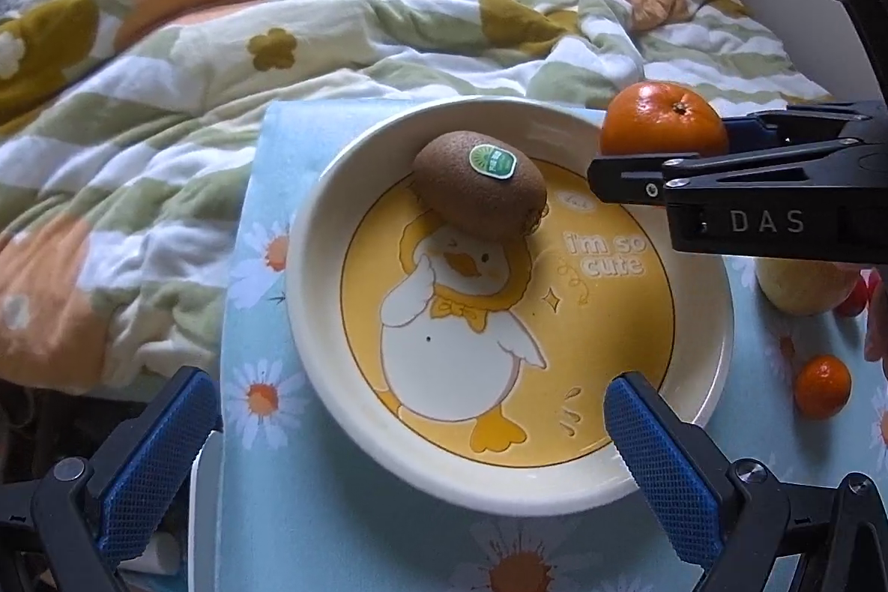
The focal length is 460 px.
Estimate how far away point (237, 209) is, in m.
0.410
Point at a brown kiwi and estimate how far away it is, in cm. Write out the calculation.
Location: (480, 194)
Edges: (417, 154), (543, 217)
Size in the image = √((543 - 417)² + (217 - 154)²) = 141 px
True size ≈ 6.5 cm
Depth = focal length × true size / size in the image = 460 × 6.5 / 141 = 21.2 cm
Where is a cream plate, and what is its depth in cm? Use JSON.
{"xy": [327, 231], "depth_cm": 19.9}
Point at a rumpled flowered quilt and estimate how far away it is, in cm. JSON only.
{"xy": [192, 67], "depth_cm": 52.7}
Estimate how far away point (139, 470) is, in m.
0.069
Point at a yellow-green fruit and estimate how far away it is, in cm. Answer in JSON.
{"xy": [802, 288], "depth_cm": 18.0}
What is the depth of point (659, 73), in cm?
65.4
